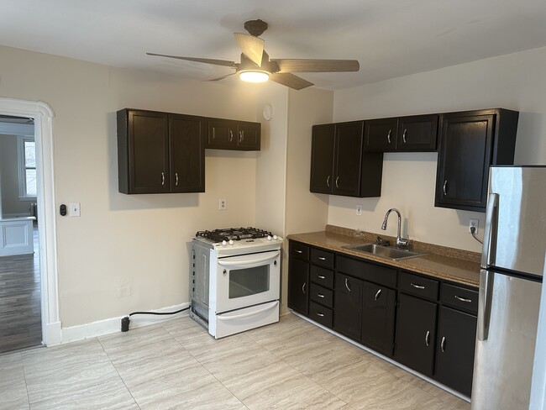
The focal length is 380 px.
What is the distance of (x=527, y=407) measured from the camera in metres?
2.11

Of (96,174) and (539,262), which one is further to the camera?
(96,174)

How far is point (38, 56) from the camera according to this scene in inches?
124

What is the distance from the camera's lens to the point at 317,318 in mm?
3912

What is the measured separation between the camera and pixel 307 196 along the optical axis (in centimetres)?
428

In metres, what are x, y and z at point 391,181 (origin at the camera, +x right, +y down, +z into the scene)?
(1.20, -0.23, 3.80)

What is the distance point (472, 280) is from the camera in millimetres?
2609

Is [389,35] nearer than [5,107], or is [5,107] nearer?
[389,35]

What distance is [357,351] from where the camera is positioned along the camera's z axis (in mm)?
3449

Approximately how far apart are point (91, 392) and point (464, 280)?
9.19 ft

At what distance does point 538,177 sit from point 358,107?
234 cm

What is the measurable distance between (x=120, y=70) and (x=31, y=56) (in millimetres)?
707

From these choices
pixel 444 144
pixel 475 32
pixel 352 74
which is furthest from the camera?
pixel 352 74

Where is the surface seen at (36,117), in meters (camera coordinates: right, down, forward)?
(-2.00, -0.74, 3.19)

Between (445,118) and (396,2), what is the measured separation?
1.26 m

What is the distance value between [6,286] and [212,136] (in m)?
3.64

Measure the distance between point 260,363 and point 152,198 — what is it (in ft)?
6.26

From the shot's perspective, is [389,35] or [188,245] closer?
[389,35]

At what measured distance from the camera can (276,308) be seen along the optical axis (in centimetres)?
402

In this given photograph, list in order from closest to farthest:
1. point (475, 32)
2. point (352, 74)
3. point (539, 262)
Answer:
point (539, 262), point (475, 32), point (352, 74)

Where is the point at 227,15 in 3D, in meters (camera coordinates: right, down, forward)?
(-0.28, -1.14, 2.27)

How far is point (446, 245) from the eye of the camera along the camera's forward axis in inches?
131

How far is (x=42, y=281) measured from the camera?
10.9ft
